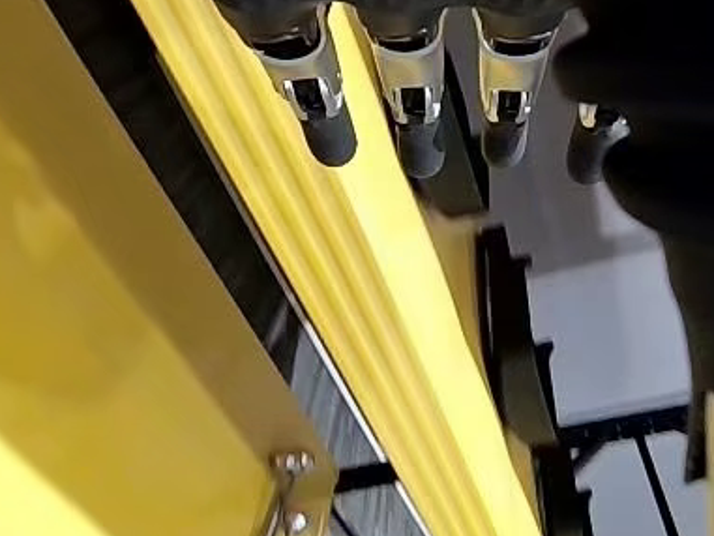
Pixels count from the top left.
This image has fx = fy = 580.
What's the camera depth reading for the point at (x=49, y=433)?
Options: 1.123 meters | 0.530 meters
0.530 meters
Give me the range from the camera to the point at (x=246, y=475).
Options: 0.763 meters | 0.530 meters
0.763 meters
i need the depth for the point at (x=405, y=19)
Options: 0.539 meters | 0.339 meters | 0.213 meters | 0.134 meters
0.134 meters
how much behind the point at (x=42, y=521) is the point at (x=117, y=336)
Options: 0.180 meters | 0.128 meters
0.128 meters
